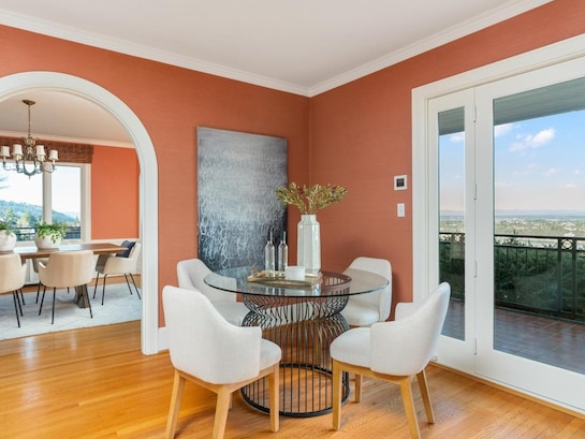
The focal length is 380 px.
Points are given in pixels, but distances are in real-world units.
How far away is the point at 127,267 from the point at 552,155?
507cm

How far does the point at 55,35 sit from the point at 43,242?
113 inches

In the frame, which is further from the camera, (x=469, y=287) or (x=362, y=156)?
(x=362, y=156)

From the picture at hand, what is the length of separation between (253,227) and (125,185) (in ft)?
15.2

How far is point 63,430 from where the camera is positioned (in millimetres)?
2082

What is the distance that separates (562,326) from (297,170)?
2.80m

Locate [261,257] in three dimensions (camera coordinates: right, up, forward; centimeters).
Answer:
(-33, -40, 404)

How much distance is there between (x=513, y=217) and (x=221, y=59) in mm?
2776

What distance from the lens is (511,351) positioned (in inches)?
108

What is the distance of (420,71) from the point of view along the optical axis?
3.29 m

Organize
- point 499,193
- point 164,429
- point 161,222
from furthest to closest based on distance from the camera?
point 161,222 > point 499,193 > point 164,429

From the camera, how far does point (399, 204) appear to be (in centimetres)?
345

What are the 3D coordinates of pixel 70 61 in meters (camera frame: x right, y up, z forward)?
(-1.76, 1.25, 2.96)

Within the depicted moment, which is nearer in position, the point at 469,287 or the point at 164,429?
the point at 164,429

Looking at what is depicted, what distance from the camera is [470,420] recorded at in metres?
2.32

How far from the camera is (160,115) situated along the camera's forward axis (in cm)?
341

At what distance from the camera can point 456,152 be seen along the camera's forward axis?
308cm

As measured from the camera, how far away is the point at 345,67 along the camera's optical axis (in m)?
3.77

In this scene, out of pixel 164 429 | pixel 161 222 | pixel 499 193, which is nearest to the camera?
pixel 164 429

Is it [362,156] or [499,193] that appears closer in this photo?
[499,193]

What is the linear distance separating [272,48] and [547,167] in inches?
90.7

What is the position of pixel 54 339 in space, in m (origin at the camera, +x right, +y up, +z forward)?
(-2.34, -1.18, 3.64)

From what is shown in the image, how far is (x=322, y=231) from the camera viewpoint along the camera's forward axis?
4297 millimetres
